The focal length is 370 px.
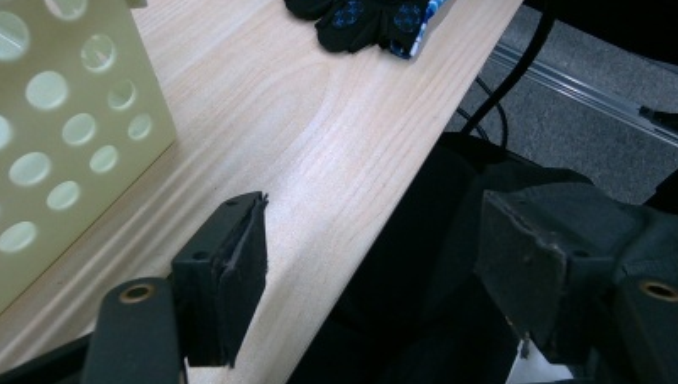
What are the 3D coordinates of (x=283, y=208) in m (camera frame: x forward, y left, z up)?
(0.137, 0.021, -0.006)

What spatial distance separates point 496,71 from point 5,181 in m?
1.07

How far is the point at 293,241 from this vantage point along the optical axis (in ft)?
0.43

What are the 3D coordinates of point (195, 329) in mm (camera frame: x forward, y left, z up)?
(68, 26, -25)

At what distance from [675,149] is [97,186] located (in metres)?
1.21

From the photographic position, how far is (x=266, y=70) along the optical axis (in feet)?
0.55

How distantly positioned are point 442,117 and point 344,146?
48 millimetres

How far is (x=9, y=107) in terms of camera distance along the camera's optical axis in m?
0.08

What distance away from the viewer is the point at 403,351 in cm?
24.8

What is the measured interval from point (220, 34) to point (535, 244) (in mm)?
165

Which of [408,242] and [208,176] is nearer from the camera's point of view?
[208,176]

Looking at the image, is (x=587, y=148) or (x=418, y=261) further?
(x=587, y=148)

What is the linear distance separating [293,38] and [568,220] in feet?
0.66

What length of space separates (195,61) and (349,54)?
0.07 metres

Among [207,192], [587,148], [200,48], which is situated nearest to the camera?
[207,192]

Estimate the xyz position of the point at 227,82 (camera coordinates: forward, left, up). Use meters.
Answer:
(0.162, 0.049, 0.048)

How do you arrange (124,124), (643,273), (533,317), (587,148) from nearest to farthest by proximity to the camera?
(533,317), (124,124), (643,273), (587,148)

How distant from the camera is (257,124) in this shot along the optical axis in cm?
15.3

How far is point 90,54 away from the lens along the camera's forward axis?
92mm

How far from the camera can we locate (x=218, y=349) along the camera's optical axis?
6.8 cm

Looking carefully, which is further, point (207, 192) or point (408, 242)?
point (408, 242)

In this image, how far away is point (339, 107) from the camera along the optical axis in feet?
0.53

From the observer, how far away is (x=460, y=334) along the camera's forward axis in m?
0.23
